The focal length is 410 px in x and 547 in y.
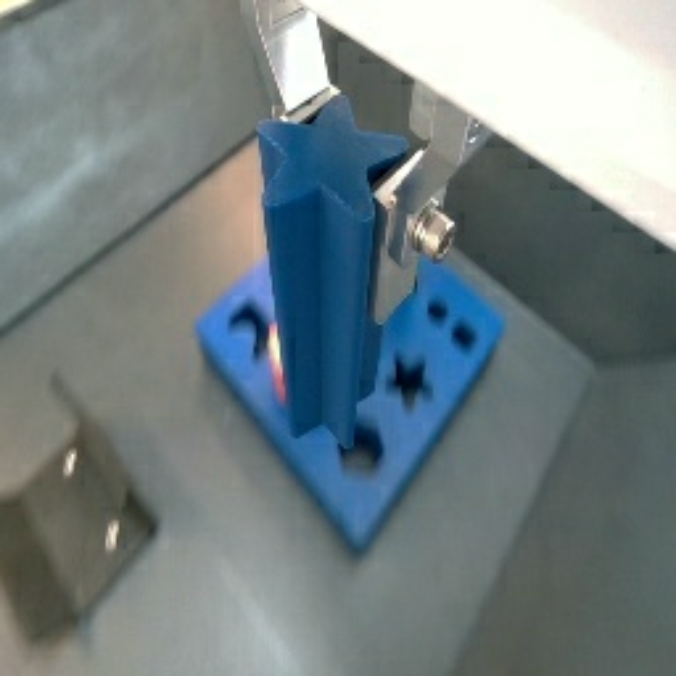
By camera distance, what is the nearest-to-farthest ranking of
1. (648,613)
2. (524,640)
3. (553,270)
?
1. (648,613)
2. (524,640)
3. (553,270)

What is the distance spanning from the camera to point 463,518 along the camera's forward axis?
389 millimetres

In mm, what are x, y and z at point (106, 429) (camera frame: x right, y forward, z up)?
(-231, 423, -71)

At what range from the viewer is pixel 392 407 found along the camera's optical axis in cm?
38.1

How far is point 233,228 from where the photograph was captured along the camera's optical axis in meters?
0.541

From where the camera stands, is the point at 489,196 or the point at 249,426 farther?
the point at 489,196

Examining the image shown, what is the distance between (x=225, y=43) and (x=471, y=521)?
0.570m

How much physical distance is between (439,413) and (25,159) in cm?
50.8

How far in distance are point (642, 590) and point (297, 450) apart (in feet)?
0.876

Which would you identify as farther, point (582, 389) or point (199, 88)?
point (199, 88)

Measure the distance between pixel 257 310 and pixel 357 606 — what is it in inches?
9.12

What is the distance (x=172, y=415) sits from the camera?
430 millimetres

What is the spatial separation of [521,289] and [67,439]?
515 mm

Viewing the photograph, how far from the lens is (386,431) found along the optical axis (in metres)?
0.371

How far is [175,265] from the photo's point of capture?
20.23 inches

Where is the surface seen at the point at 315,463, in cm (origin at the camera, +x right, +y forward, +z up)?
(-1.3, 35.8, -8.2)

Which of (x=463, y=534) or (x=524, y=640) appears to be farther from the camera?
(x=463, y=534)

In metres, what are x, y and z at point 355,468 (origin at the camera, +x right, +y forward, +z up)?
(0.024, 0.405, -0.096)

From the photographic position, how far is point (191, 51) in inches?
22.29

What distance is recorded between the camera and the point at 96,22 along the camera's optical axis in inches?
19.86

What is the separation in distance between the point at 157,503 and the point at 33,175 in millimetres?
329

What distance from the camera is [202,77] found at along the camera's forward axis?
1.888 feet

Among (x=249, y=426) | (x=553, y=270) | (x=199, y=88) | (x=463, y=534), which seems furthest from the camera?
(x=199, y=88)
